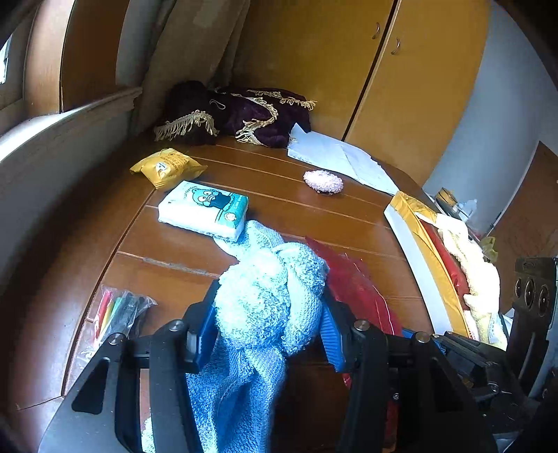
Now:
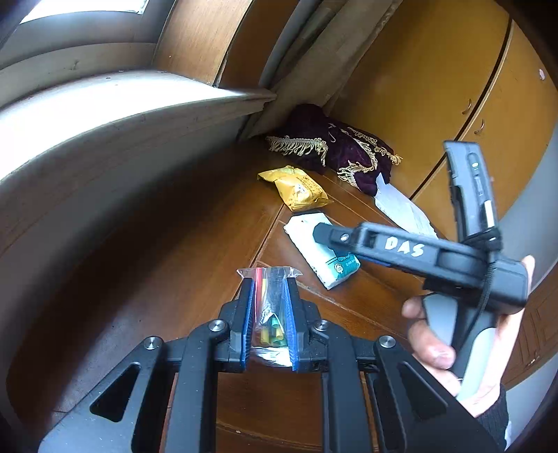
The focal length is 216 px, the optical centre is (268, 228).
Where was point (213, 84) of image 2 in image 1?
[60, 110]
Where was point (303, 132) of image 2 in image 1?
[179, 111]
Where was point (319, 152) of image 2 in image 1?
[200, 124]
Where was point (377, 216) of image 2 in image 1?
[291, 166]
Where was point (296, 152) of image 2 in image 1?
[180, 133]
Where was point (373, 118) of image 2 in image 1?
[275, 73]
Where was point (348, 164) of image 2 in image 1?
[244, 125]
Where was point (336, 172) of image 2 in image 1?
[234, 137]
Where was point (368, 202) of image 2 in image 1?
[279, 155]
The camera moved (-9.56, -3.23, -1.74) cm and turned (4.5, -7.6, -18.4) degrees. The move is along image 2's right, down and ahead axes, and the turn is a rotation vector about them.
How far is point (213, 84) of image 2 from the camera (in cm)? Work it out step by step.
Same point in image 1: (60, 110)
Lens distortion: too large to triangulate
Estimated depth ≈ 16.6 cm
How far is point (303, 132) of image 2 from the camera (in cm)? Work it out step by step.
Same point in image 1: (179, 111)
Lens distortion: too large to triangulate
Estimated depth ≈ 33.2 cm
